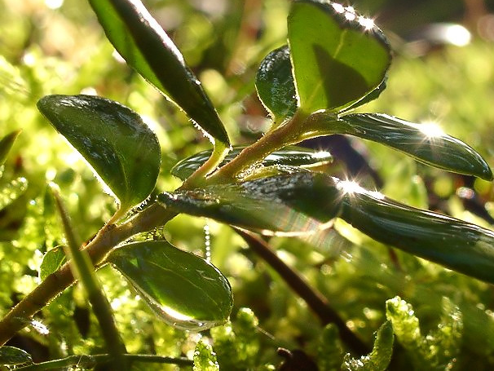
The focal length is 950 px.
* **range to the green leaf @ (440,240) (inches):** 2.7
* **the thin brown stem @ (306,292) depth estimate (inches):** 4.2
